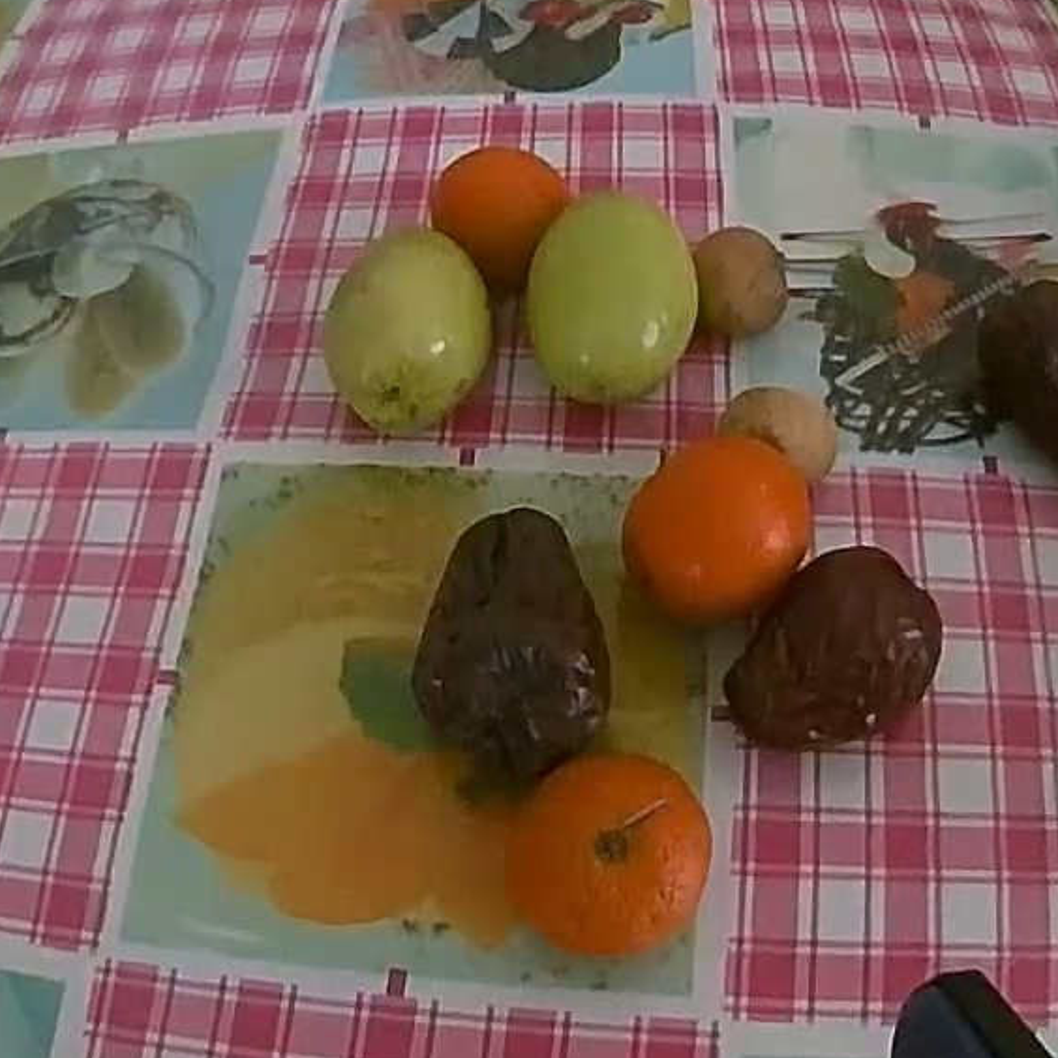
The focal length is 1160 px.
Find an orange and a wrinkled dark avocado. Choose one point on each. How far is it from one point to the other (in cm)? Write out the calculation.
Orange: at (608, 839), depth ≈ 19.5 cm
Wrinkled dark avocado: at (514, 670), depth ≈ 21.1 cm
Gap across the image ≈ 3.2 cm
Depth gap = 21.1 − 19.5 = 1.6 cm
Straight-line distance = √(gap across the image² + depth gap²) = √(3.2² + 1.6²) = 3.6 cm
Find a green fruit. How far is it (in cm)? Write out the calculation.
Position in the image: (608, 314)
Edges: (526, 297), (696, 297)
Size in pixels = 696 − 526 = 170 px
Real size ≈ 3.9 cm
Distance from the camera = focal length × real size / size in pixels = 1160 × 3.9 / 170 = 26.6 cm
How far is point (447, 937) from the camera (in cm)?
21.9
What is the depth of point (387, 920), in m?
0.22
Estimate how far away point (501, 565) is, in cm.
22.8
